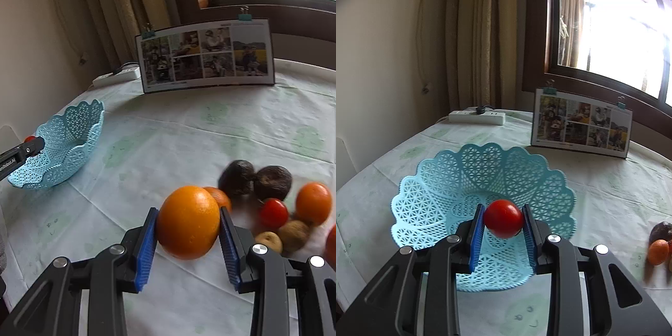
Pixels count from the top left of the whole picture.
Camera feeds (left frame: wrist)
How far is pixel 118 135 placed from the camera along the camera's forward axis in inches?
12.97

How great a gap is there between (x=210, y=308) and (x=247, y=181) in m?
0.115

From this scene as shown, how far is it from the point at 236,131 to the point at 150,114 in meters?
0.167

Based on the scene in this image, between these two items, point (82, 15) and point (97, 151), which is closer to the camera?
point (97, 151)

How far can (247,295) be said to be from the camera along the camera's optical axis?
0.119 metres

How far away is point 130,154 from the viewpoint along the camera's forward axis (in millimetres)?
282

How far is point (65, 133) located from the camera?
371 mm

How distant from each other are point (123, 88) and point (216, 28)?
29.9cm

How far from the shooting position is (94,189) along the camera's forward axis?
250 millimetres

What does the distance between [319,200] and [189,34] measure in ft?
1.236

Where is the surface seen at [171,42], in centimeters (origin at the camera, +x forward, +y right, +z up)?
(35.2, 0.2, 26.6)

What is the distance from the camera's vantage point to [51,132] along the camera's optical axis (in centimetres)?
36.3

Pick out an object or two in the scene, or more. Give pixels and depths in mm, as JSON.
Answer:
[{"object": "tablecloth", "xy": [189, 131], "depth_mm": 281}, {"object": "cloth-covered table", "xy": [253, 131], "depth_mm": 244}, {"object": "clipped photo board", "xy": [205, 55], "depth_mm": 344}, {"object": "orange", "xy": [188, 221], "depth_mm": 97}]

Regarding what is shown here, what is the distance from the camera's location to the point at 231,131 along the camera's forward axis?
0.256 meters

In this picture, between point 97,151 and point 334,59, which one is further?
point 334,59

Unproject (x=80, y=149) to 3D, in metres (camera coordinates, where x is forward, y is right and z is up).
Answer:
(0.239, -0.115, 0.023)

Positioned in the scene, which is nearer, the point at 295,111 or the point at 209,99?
the point at 295,111

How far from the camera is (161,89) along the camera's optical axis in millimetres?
416
